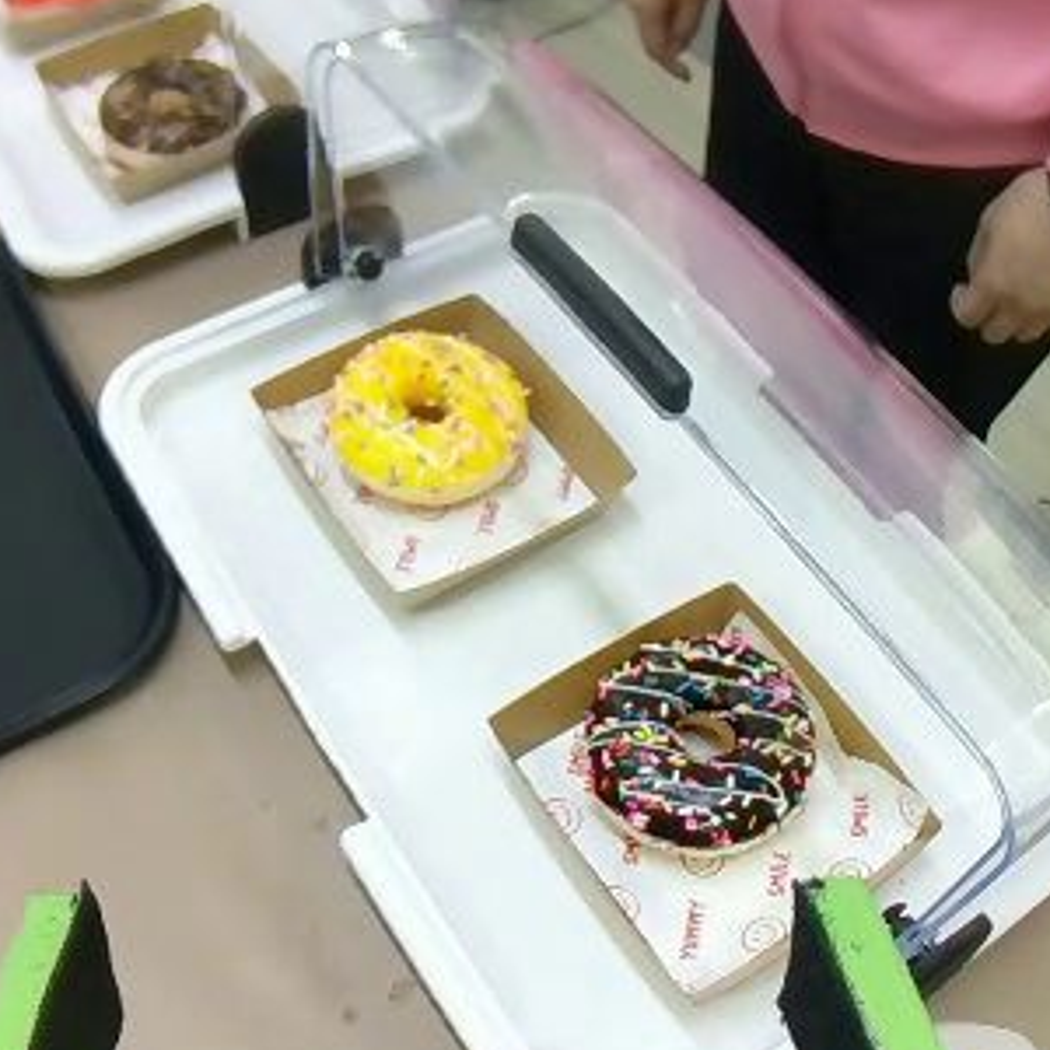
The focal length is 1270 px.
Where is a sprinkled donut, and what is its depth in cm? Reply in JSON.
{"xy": [712, 687], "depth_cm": 50.3}
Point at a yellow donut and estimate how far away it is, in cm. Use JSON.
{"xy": [432, 414], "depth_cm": 60.4}
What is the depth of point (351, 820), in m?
0.51
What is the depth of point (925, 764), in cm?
51.5
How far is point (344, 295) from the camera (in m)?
0.65
